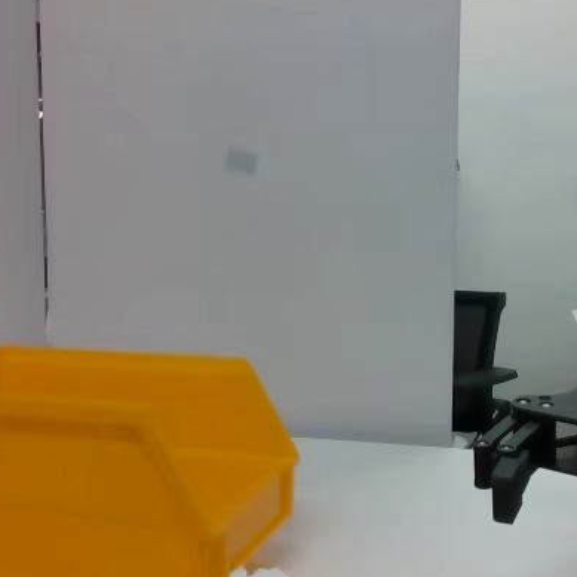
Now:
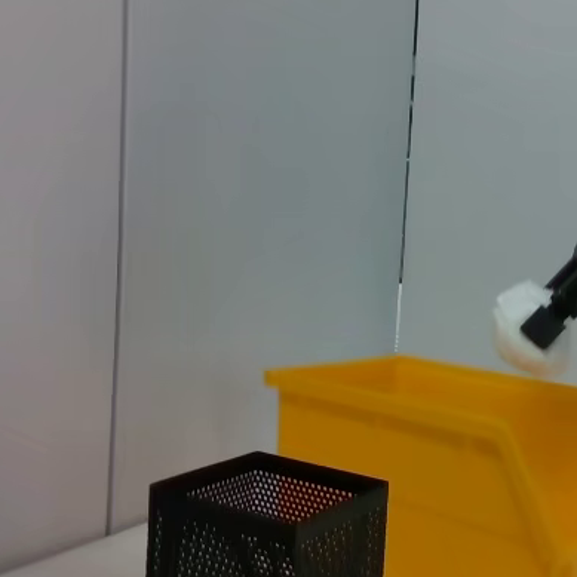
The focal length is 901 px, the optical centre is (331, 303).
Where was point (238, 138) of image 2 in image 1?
out of view
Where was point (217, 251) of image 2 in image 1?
out of view
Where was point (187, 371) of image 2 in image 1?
out of view
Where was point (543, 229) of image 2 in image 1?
[183, 201]
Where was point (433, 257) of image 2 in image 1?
[75, 237]
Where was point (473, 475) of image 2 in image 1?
[84, 461]
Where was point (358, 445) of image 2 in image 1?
out of view
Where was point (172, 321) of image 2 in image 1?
out of view
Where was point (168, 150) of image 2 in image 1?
out of view
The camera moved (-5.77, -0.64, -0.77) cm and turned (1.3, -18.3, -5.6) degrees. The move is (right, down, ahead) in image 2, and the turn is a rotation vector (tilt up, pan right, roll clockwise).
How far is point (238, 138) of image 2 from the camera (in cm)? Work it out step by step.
Same point in image 1: out of view, so can't triangulate
Estimated depth ≈ 68.7 cm
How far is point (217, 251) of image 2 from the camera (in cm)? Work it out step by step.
Same point in image 1: out of view, so can't triangulate
Estimated depth ≈ 67.9 cm
